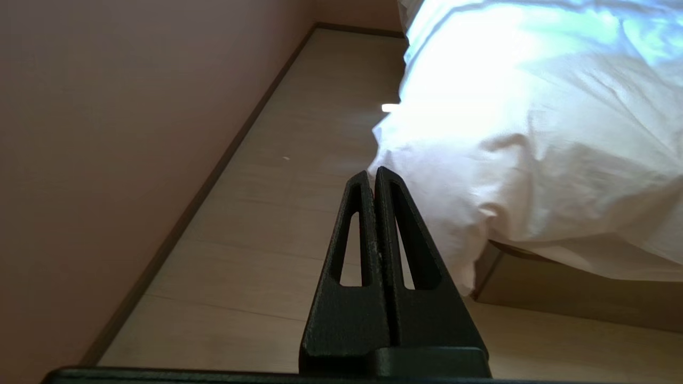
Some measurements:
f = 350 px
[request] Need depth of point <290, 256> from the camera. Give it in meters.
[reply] 1.03 meters from the camera.
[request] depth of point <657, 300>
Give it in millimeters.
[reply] Its depth is about 843 millimeters.
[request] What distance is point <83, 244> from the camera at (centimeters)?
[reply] Looks like 69 centimeters.
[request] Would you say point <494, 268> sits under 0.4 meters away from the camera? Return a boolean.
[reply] false
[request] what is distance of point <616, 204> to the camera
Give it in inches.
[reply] 21 inches or so.
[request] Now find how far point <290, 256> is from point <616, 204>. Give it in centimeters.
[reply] It comes to 77 centimeters.
